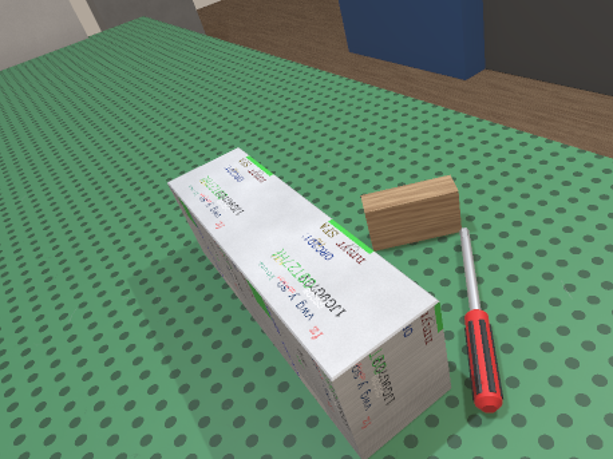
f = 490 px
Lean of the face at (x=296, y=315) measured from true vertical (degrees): 90°
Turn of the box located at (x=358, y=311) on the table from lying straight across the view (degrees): 59°
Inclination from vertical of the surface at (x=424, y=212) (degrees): 0°
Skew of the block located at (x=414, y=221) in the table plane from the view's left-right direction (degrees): 2°
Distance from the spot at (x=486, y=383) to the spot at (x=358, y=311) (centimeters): 7.6 cm
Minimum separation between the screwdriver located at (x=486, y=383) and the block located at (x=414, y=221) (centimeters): 0.7 cm
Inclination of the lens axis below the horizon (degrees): 37°
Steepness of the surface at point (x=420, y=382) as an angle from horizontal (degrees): 90°
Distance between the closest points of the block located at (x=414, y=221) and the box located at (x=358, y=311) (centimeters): 3.6 cm
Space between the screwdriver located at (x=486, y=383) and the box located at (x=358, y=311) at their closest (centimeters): 1.0 cm
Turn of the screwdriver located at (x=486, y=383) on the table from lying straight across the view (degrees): 81°
